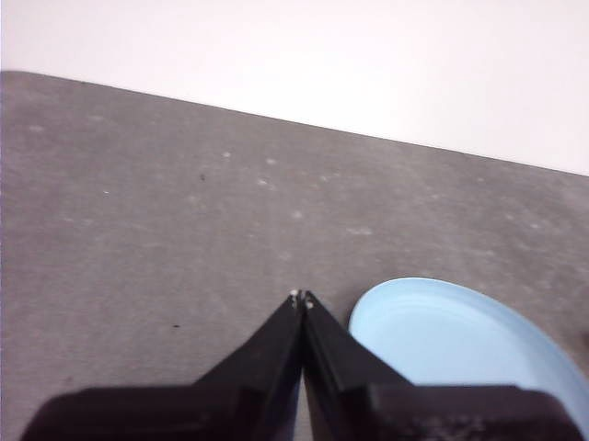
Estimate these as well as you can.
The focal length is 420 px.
Operator: How would you describe where the plate at (450, 334) is, relative to the fingers, on all three gripper axes? (in millimeters)
Robot: 136 to the right, 159 down, 207 forward
